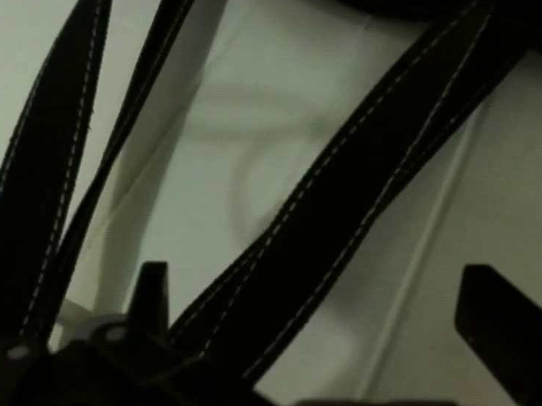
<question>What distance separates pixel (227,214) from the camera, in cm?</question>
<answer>30.8</answer>
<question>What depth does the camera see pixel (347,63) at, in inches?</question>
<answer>13.9</answer>
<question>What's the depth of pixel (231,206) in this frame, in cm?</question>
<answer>31.0</answer>
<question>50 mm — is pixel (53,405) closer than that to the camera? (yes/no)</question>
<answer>No.</answer>
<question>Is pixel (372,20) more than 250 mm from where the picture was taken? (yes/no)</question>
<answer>Yes.</answer>
